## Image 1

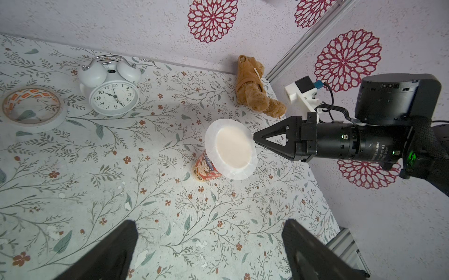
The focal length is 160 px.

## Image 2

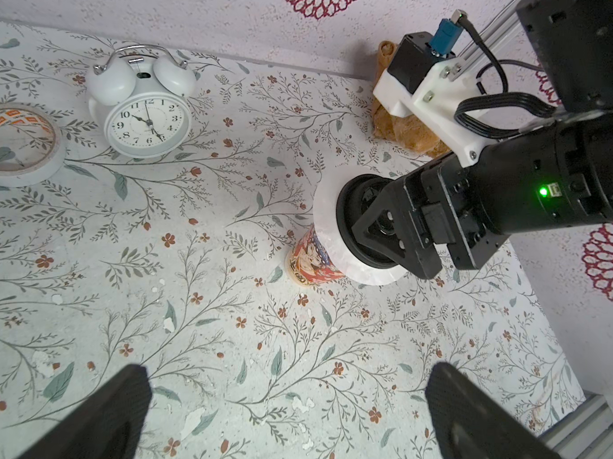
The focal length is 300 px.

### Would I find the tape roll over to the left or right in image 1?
left

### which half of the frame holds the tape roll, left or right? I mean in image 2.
left

